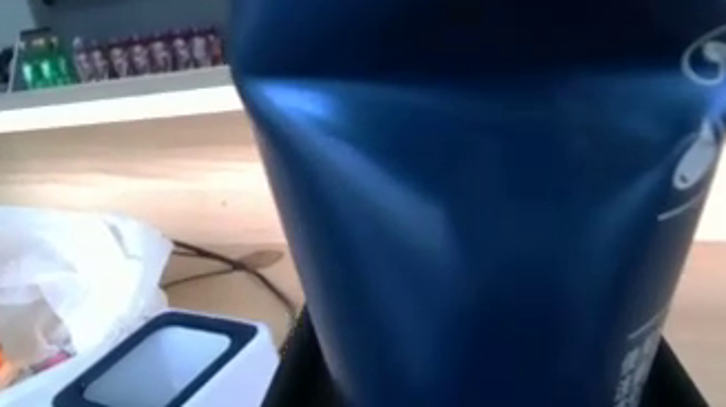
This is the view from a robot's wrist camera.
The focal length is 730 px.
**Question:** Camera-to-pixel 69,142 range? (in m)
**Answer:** 0.821

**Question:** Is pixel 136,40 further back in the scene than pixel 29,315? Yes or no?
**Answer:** yes

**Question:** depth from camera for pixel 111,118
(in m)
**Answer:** 0.639

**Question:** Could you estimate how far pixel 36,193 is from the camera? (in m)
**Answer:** 0.876

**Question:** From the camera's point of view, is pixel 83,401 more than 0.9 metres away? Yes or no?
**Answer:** no

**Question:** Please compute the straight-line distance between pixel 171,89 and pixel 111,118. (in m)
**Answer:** 0.065

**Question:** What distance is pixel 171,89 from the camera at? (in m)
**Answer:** 0.615

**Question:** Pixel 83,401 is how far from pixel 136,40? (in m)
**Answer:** 2.066

